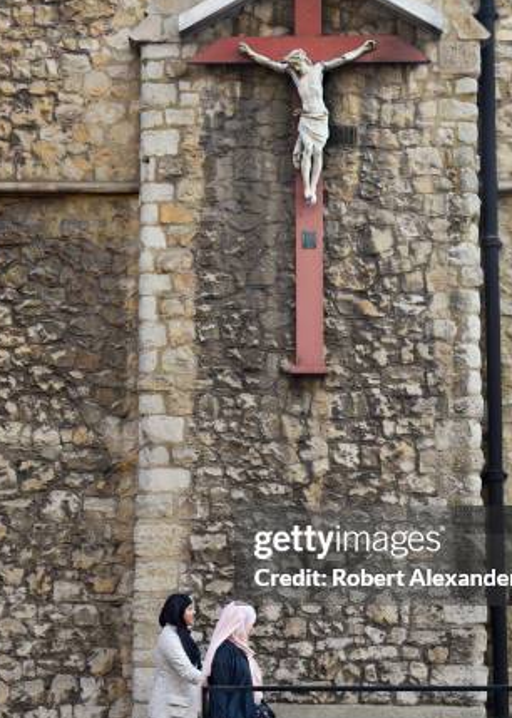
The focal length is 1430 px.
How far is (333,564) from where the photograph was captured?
33.7ft

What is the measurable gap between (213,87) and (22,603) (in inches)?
162

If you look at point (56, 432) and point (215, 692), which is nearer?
point (215, 692)

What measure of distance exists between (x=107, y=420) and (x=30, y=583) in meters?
1.35

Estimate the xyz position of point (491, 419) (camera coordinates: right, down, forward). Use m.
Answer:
(1.79, 0.46, 10.90)

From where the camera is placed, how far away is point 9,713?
1064 centimetres

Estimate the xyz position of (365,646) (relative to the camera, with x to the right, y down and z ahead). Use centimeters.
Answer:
(78, 204, 1014)

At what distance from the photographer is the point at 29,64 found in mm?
11307

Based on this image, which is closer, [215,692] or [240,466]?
[215,692]

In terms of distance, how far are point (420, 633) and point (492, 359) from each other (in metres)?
2.21

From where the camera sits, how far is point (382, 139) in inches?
423

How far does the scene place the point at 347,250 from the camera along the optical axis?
1062 centimetres

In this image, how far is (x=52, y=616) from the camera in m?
10.7

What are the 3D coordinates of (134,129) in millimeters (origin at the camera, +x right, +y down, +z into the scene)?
(-944, -1785, 11231)

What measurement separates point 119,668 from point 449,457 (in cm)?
291

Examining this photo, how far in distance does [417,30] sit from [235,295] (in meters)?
2.44

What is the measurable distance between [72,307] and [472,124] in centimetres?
335

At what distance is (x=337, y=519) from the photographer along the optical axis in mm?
10321

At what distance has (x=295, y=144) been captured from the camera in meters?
10.7

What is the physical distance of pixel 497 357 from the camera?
431 inches
